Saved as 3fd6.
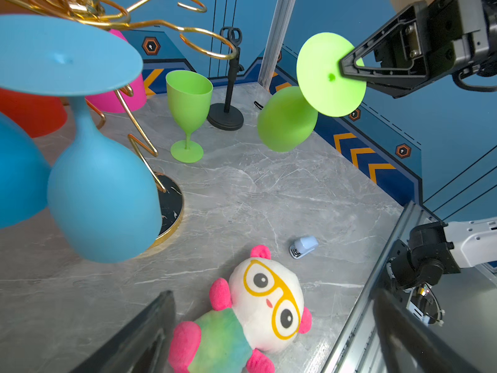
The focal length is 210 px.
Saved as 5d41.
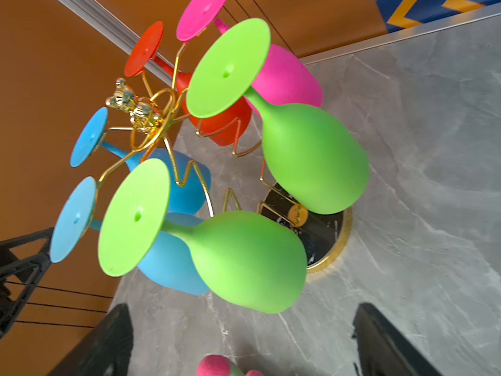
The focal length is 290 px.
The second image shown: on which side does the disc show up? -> left
